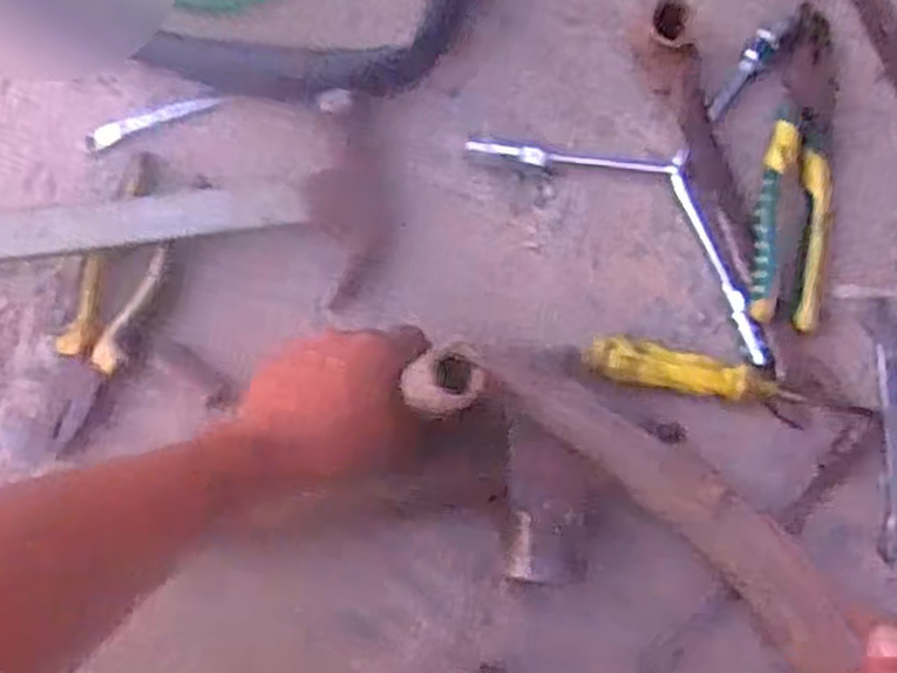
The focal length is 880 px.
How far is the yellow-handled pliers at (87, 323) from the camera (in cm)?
54.9
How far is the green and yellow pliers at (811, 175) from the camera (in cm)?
55.5
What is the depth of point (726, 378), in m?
0.545
